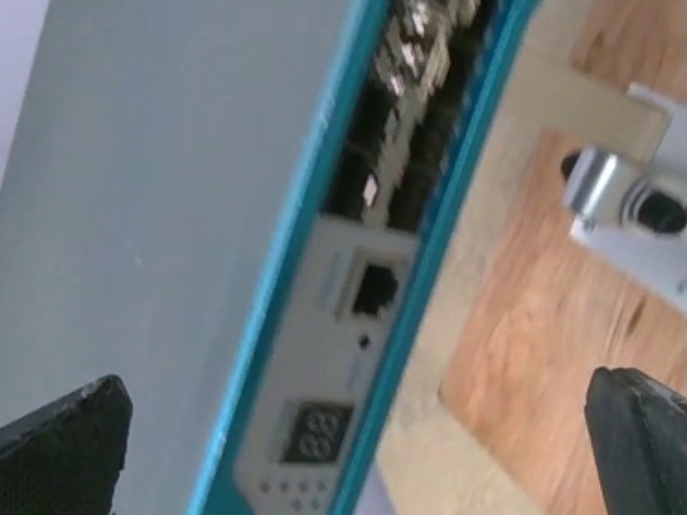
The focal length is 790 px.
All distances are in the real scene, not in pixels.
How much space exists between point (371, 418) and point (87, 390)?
0.253 ft

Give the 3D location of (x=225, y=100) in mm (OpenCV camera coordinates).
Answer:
(-28, -38, 194)

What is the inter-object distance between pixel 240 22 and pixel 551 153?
355mm

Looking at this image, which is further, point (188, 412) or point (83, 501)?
point (188, 412)

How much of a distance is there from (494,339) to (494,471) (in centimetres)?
9.7

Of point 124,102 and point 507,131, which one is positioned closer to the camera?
point 124,102

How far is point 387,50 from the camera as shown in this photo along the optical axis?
6.09 inches

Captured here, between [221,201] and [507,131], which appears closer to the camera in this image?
[221,201]

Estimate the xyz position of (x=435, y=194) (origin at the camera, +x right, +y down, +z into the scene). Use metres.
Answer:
(0.021, -0.014, 0.175)

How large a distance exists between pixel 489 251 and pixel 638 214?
18.0cm

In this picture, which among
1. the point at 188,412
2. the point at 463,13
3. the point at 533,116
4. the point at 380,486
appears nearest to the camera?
the point at 463,13

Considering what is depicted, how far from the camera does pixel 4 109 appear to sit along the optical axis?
2.363 ft

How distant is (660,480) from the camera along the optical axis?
11.1 cm

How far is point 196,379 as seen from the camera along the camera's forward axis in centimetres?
18.2

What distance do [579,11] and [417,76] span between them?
387mm

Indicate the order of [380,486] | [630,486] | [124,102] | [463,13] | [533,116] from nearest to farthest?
[630,486] → [463,13] → [124,102] → [533,116] → [380,486]

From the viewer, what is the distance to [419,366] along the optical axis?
63.5cm

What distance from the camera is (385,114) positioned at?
6.32 inches

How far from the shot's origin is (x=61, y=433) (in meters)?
0.116

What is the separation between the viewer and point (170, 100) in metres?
0.226

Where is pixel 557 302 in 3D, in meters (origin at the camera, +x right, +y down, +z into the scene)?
(0.138, 0.029, 0.501)

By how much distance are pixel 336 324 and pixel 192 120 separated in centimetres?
7.2

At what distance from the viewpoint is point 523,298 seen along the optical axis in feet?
1.730
